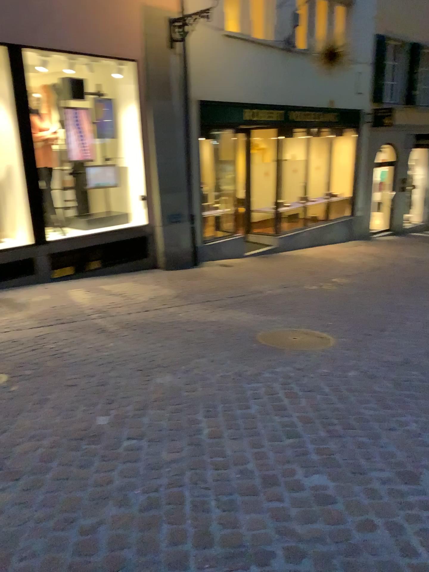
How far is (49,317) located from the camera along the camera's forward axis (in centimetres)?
493

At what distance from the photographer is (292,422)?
2658 millimetres

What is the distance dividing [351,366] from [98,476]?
211 cm

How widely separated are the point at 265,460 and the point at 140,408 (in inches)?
33.8

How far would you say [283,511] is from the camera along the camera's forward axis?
1.91m

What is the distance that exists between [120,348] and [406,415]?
2.23 m

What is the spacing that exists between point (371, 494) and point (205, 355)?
74.6 inches

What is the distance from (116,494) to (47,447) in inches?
21.8

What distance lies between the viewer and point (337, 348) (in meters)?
3.98

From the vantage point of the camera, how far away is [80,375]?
331 cm

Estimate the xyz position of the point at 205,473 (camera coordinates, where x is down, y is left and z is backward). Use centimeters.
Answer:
(88, 4, -215)

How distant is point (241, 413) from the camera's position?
275cm

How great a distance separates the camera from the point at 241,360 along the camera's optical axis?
365cm

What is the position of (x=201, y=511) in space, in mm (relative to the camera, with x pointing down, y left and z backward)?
(928, 50, -1895)

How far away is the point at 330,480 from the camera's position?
2.13 m

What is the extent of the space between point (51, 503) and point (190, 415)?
3.11 feet

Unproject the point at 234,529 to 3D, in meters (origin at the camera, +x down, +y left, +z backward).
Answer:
(0.95, -0.08, -1.80)

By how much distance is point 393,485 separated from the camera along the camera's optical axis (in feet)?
6.88
